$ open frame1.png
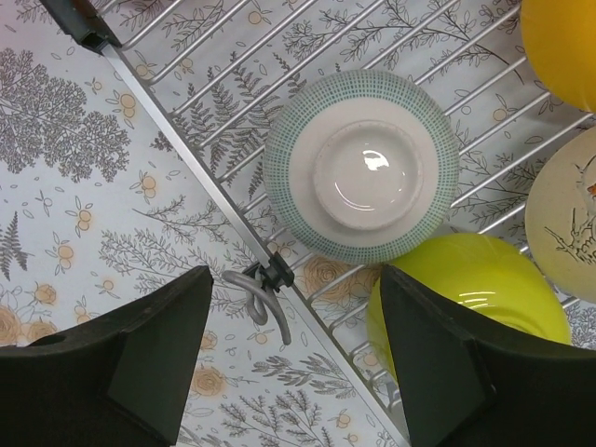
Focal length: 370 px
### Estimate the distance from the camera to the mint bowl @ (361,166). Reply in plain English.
0.159 m or so.

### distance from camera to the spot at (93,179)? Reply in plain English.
Its depth is about 0.277 m.

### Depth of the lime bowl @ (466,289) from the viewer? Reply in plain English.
It's about 0.180 m away.

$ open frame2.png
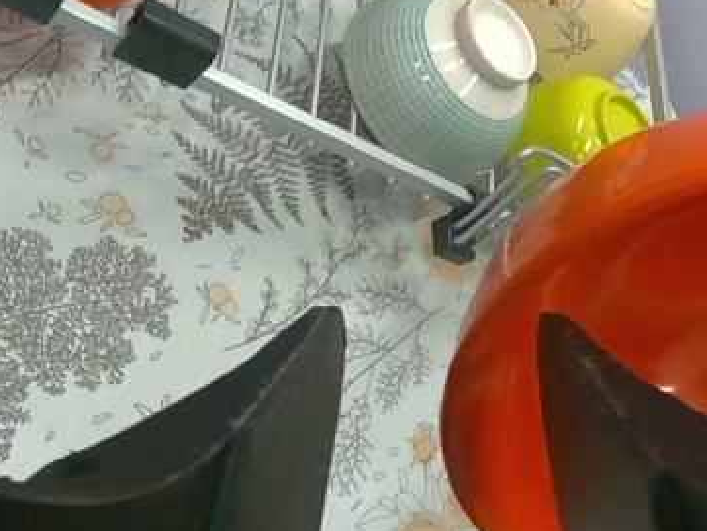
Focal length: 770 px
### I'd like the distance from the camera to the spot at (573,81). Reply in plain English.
Roughly 0.432 m from the viewpoint.

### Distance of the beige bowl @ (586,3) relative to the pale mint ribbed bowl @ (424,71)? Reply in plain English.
About 0.160 m.

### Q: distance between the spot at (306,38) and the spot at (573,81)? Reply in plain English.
Straight line: 0.155 m.

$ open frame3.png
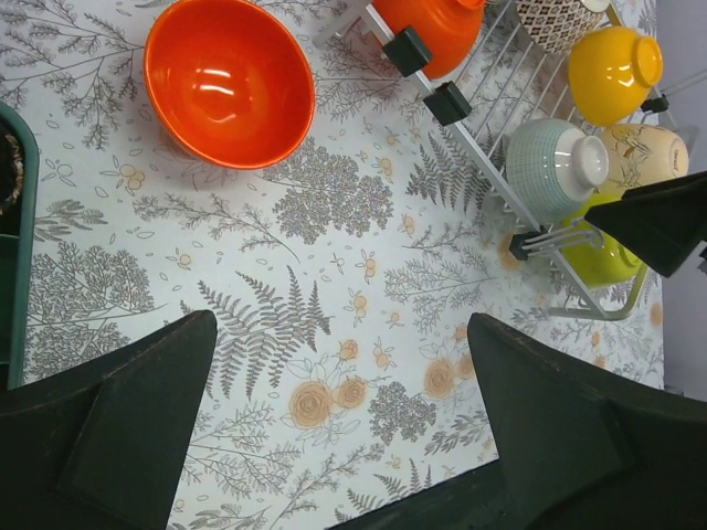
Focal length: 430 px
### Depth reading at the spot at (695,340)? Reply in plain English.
Maybe 0.687 m.

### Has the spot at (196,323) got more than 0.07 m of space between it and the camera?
Yes.

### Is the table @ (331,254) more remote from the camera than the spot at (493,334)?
Yes.

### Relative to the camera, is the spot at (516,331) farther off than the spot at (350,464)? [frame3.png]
No.

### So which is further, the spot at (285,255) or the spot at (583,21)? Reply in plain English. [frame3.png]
the spot at (583,21)

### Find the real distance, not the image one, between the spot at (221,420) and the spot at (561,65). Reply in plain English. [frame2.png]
About 0.433 m apart.

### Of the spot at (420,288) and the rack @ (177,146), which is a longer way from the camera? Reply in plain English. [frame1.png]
My answer is the rack @ (177,146).

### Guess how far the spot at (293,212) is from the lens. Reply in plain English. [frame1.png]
Maybe 0.185 m.

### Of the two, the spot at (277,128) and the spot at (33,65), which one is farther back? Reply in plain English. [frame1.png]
It would be the spot at (33,65).

